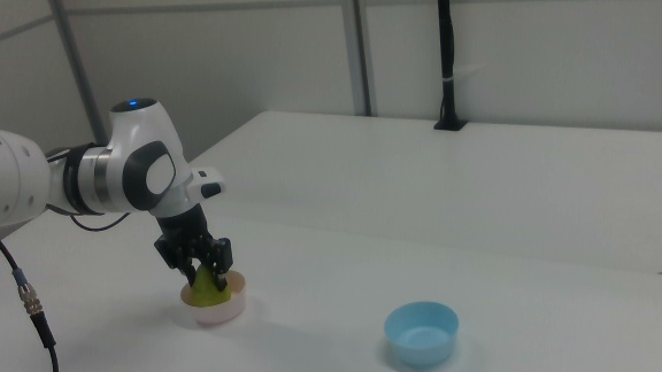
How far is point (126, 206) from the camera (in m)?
0.99
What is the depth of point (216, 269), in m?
1.20
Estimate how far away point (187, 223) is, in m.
1.13
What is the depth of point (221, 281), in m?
1.22
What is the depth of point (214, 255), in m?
1.21
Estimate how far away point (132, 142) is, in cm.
99.2
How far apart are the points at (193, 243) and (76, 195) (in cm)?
22.9
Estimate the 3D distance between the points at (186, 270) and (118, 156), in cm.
30.7
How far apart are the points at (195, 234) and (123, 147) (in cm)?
21.2
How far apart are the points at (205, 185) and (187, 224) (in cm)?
7.1
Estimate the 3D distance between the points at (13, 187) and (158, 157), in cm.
27.7
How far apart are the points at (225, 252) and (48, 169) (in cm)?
41.2
